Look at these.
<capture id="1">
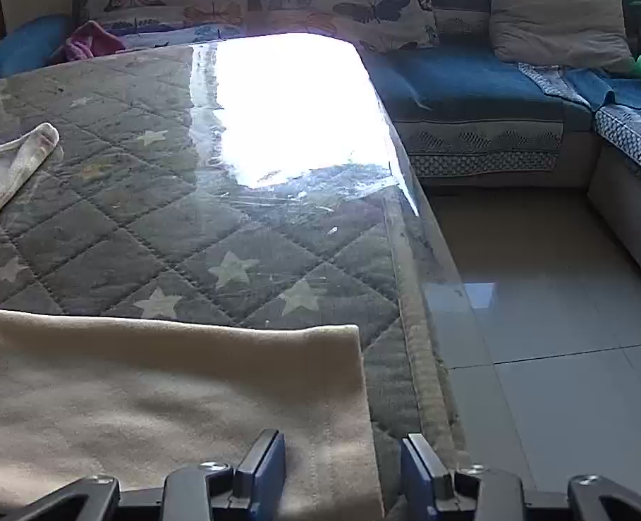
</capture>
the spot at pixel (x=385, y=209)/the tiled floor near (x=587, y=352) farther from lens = tiled floor near (x=587, y=352)
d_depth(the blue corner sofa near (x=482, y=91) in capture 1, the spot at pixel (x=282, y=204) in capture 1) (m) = 1.125
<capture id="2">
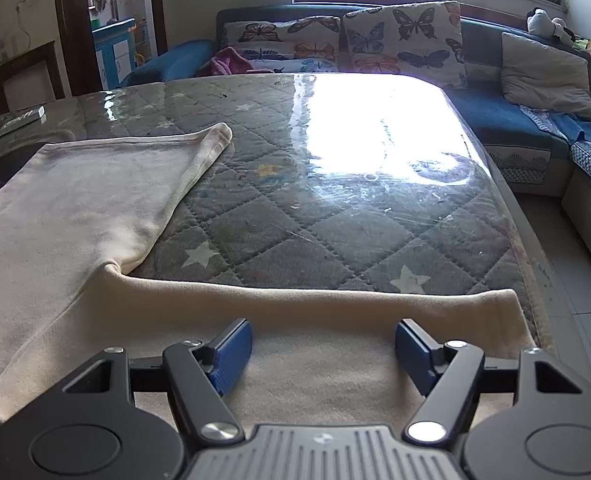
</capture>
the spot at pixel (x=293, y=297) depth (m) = 0.173
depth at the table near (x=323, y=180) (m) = 0.280
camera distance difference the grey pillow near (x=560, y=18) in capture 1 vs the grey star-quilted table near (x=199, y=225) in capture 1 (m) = 1.426
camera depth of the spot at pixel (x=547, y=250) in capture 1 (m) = 1.374
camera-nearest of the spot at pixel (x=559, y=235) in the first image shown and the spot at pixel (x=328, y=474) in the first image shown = spot at pixel (x=328, y=474) in the first image shown
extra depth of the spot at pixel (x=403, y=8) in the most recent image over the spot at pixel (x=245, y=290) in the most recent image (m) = 1.245
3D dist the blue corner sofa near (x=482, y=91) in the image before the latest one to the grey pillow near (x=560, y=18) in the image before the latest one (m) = 0.693
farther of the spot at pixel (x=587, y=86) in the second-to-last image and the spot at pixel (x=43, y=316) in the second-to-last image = spot at pixel (x=587, y=86) in the second-to-last image
